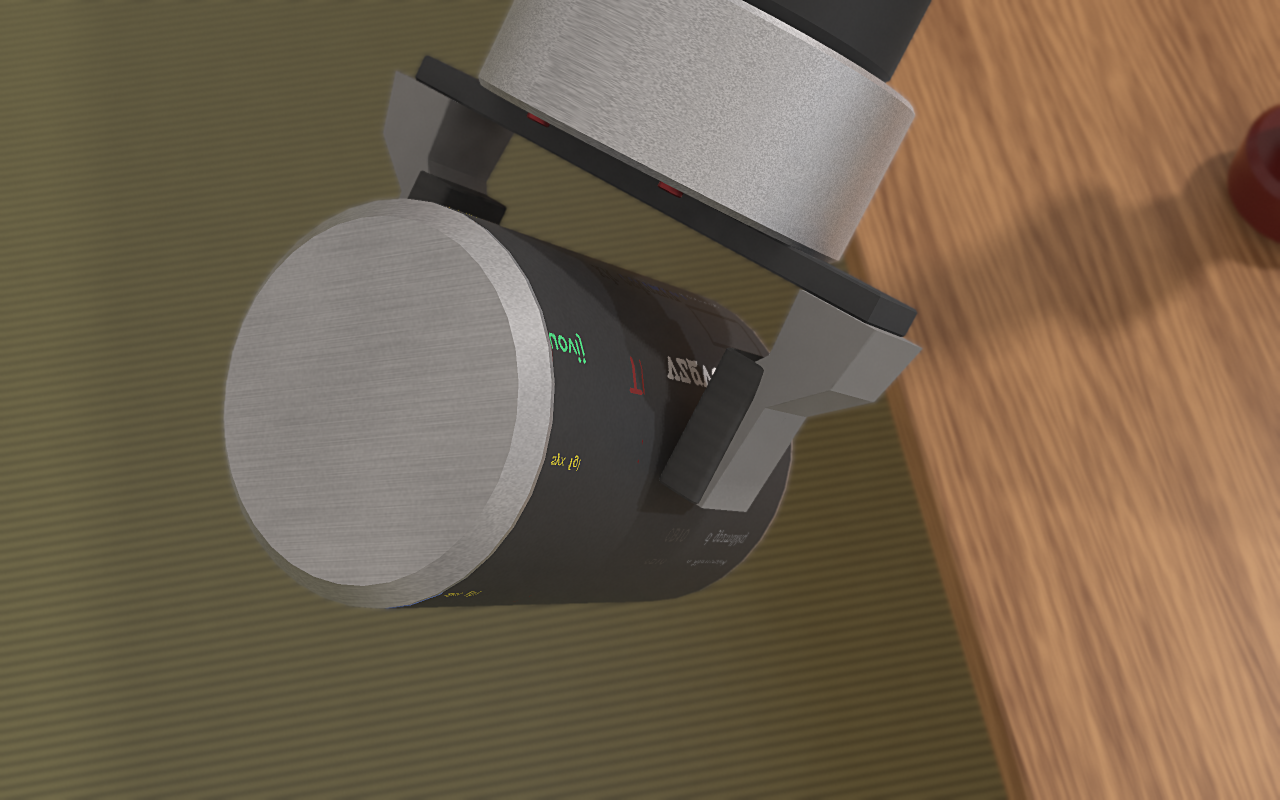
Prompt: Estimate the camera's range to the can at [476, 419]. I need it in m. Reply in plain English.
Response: Somewhere near 0.27 m.

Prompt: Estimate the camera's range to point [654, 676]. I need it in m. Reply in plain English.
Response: Somewhere near 1.36 m.

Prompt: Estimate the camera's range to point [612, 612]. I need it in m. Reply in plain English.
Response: Somewhere near 1.39 m.

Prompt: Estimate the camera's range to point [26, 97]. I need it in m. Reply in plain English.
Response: Somewhere near 1.67 m.

